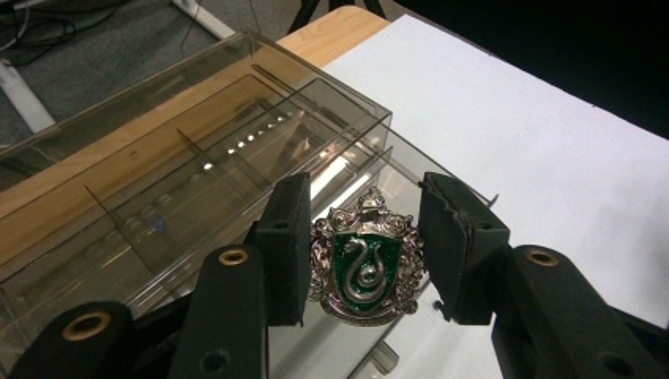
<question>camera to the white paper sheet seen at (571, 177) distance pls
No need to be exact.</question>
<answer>~312 mm</answer>
